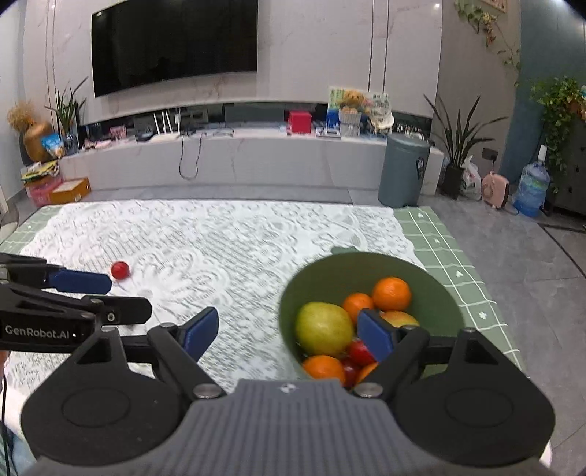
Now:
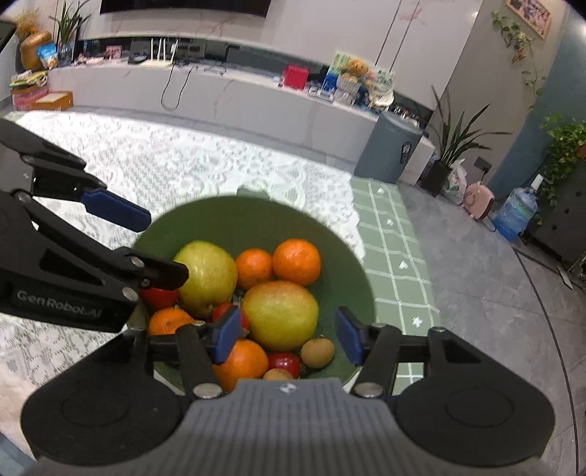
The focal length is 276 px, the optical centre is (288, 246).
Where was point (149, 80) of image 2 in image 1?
[163, 154]
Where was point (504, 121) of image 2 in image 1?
[496, 106]
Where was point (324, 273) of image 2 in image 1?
[413, 296]
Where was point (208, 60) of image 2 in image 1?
[212, 124]
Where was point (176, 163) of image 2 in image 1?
[246, 234]
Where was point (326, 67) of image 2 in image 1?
[322, 104]
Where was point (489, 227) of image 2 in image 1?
[511, 212]
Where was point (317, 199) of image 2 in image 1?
[375, 238]
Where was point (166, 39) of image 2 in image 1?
[167, 111]
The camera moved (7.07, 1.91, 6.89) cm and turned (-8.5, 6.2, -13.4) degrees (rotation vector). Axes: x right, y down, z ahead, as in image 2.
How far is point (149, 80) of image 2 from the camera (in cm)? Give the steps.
Same point in image 1: (163, 154)
Lens distortion: too large to triangulate
Depth ≈ 127.4 cm
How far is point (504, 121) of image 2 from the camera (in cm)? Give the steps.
Same point in image 1: (496, 106)
Lens distortion: too large to triangulate
Depth ≈ 138.7 cm
